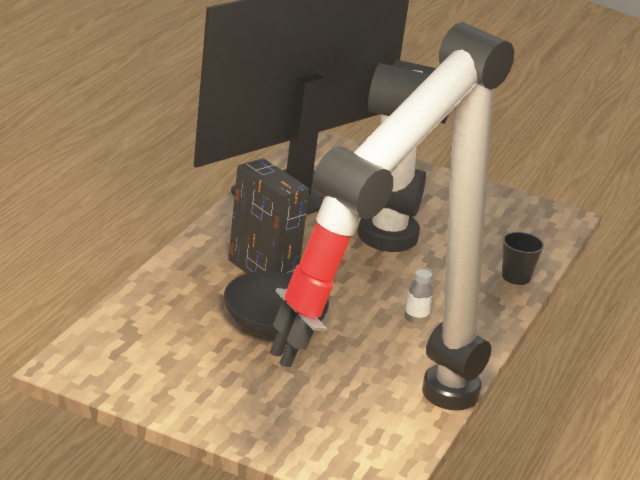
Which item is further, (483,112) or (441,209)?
(441,209)

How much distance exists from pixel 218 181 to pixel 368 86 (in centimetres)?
153.3

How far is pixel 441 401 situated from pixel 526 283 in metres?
0.496

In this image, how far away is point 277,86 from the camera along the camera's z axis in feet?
10.309

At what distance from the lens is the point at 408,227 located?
319.1cm

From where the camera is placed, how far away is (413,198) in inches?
122.33

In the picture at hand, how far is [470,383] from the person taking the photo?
272.9 cm

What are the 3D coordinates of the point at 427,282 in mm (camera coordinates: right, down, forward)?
(200, 79, 2908)

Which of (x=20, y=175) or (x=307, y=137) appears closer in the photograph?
(x=307, y=137)

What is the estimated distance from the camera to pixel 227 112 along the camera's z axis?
121.19 inches

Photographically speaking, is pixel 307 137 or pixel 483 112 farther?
pixel 307 137

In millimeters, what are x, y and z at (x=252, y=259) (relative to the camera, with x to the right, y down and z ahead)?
(-129, 37, 3001)

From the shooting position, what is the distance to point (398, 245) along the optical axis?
3157 millimetres

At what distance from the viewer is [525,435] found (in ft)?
12.603

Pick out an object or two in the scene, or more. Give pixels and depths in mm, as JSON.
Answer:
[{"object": "monitor", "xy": [290, 75], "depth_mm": 3154}, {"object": "box", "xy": [267, 218], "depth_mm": 2931}]

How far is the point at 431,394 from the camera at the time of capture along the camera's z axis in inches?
106.85

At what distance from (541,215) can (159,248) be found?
4.580 feet

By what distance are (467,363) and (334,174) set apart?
0.605 meters
